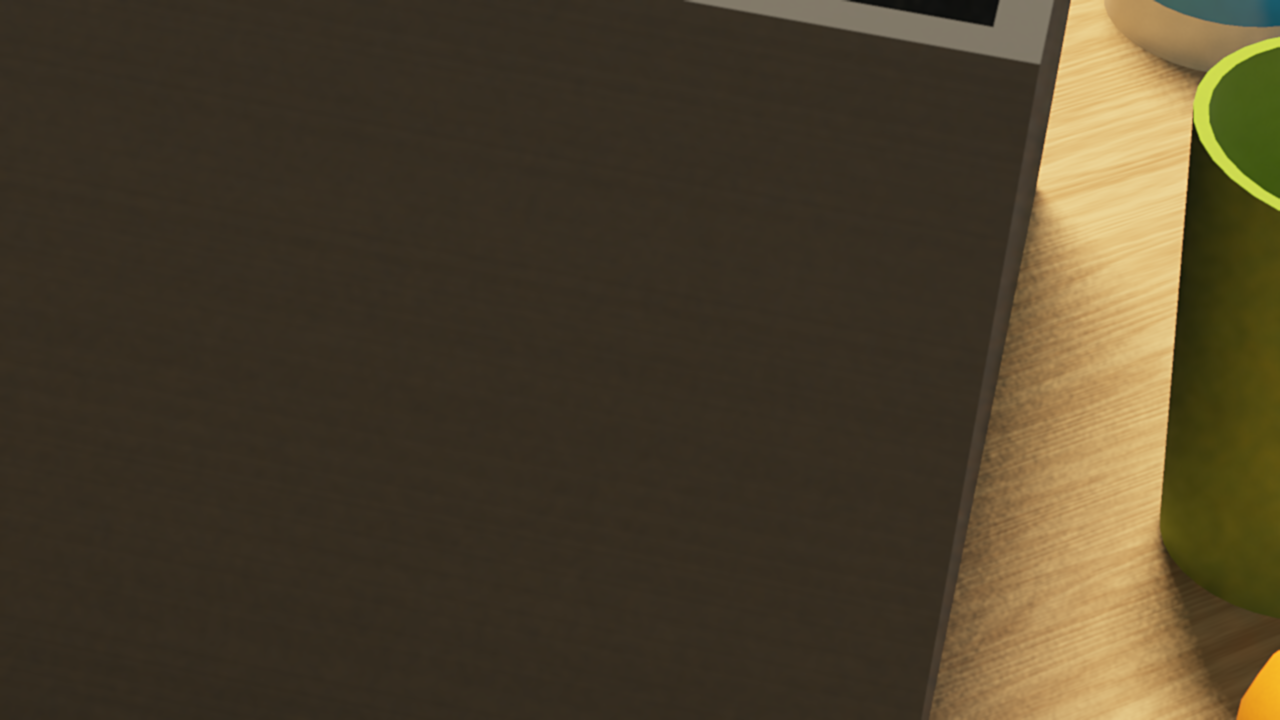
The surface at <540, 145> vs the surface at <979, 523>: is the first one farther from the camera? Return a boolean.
False
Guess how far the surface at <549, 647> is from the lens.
~23.4 inches.
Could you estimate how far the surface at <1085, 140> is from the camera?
~35.3 inches.
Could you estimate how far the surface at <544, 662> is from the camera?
~23.5 inches.
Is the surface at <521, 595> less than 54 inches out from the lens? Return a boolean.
True
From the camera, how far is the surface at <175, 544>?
~23.5 inches.
